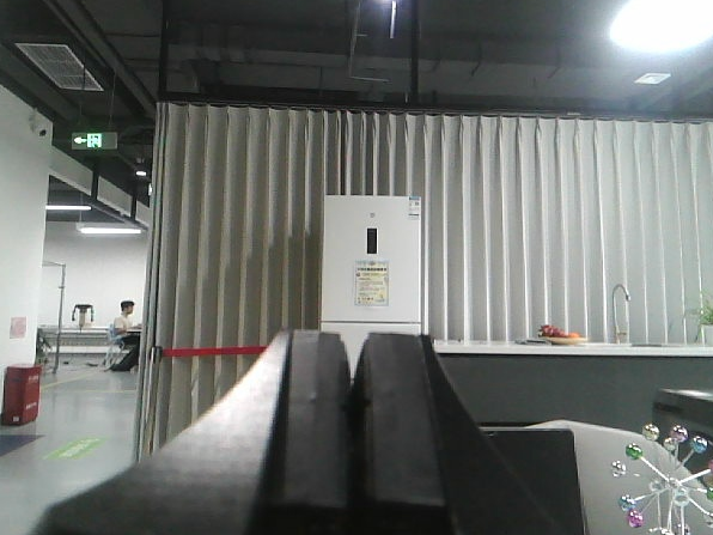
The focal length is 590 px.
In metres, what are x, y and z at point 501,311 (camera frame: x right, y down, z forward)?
(1.066, 0.323, 4.334)

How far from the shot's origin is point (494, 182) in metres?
4.385

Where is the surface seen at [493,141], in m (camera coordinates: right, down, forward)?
(1.036, -0.950, 4.409)

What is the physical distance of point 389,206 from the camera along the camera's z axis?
3558 millimetres

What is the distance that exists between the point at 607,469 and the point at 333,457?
125.9cm

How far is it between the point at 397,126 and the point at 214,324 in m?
1.994

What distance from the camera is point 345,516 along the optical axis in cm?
7.3

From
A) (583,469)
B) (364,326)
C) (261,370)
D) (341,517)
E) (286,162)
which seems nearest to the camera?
(341,517)

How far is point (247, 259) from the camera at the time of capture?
4.268 m

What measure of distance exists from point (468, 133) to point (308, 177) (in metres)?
1.259

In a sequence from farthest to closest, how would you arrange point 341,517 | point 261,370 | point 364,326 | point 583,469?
point 364,326 > point 583,469 > point 261,370 > point 341,517

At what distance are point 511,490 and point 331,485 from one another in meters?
0.022

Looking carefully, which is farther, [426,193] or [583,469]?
[426,193]

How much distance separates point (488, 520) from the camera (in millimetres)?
70

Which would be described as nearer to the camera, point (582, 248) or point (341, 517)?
point (341, 517)

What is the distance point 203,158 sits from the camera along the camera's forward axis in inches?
168.04

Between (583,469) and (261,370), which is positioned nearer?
(261,370)

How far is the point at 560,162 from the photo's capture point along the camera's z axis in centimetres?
440.7

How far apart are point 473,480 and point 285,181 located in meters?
4.328

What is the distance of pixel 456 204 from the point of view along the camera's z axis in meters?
4.364

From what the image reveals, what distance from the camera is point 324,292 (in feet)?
11.533

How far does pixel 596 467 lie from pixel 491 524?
1263mm

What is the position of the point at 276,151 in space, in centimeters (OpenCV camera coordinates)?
(-59.1, -86.2, 432.4)
